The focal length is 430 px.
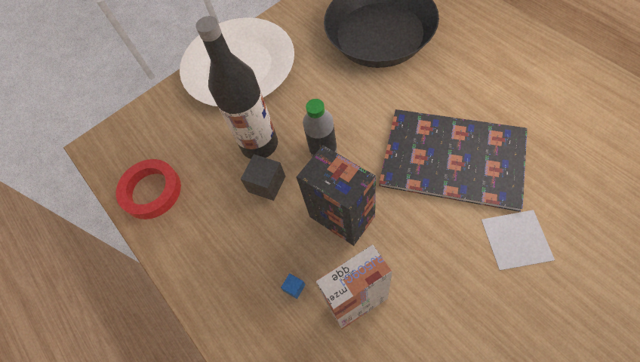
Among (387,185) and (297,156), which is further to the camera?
(297,156)

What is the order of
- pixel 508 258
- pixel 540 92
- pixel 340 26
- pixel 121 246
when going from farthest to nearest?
pixel 121 246, pixel 340 26, pixel 540 92, pixel 508 258

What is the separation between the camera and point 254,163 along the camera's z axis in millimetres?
755

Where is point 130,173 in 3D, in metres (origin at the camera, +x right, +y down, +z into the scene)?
(-0.361, -0.015, 0.810)

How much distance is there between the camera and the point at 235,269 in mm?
725

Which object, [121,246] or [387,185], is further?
[121,246]

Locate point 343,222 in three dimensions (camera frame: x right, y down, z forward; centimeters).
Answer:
(3.6, 6.2, 64.6)

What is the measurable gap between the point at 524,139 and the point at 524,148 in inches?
0.69

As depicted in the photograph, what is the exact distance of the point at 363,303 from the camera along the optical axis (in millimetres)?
591

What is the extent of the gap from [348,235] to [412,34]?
49.1cm

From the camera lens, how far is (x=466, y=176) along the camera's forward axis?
2.441 ft

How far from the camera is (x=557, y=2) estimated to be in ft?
2.770

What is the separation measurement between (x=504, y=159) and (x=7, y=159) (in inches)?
79.08

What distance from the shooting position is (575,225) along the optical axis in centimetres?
69.7

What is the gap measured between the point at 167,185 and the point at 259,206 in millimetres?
177

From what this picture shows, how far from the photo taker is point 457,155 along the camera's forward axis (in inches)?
30.10

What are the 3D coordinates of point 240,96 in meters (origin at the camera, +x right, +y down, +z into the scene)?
(-0.123, -0.130, 0.657)

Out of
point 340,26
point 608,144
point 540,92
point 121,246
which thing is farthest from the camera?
point 121,246

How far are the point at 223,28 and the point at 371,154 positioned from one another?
469 millimetres

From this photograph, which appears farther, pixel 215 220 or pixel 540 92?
pixel 540 92

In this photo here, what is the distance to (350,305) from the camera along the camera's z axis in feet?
1.817

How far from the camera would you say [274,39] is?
0.945 metres

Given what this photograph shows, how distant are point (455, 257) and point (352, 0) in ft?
2.013
